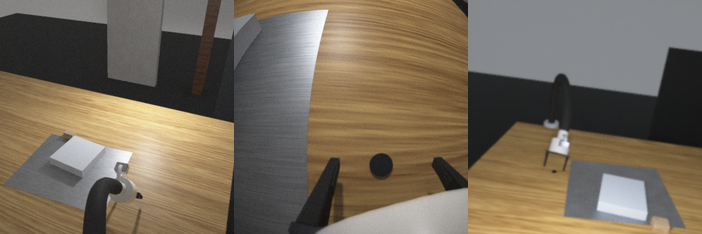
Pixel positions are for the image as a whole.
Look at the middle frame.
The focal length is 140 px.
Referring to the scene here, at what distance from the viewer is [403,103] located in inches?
5.37

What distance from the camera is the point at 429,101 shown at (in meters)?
0.14

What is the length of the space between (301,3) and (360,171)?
305 millimetres

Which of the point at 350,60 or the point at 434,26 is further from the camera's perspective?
the point at 434,26

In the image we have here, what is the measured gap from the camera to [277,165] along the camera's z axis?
110 mm

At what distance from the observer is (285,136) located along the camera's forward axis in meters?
0.12

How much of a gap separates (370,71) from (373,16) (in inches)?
4.84

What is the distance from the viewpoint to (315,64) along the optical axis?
148mm

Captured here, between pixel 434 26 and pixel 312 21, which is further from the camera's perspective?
pixel 434 26

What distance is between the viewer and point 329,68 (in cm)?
14.7

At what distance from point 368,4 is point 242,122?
0.28 metres

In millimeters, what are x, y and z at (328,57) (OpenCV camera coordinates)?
(-28, -68, 152)

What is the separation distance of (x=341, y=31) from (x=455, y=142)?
0.20 meters

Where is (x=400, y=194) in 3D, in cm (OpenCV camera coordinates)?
(4.2, 6.9, 10.6)

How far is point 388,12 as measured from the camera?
0.653 feet

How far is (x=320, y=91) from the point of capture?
0.14 metres

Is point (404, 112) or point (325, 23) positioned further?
point (325, 23)

